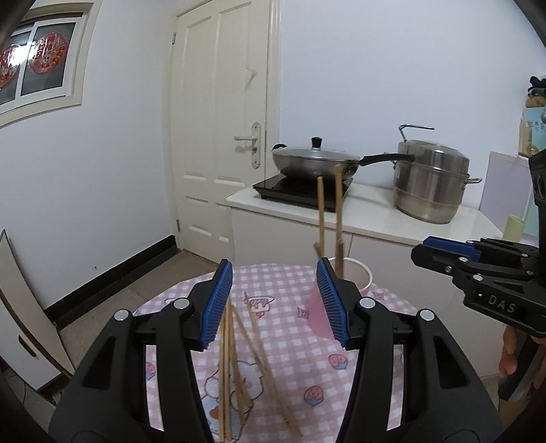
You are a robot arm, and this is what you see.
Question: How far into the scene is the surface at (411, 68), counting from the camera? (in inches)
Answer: Roughly 23 in

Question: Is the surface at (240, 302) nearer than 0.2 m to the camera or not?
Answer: No

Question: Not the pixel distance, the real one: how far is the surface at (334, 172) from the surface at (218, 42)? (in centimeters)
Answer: Roughly 112 cm

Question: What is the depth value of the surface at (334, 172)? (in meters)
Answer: Roughly 0.62 m

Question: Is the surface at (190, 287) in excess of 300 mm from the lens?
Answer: Yes

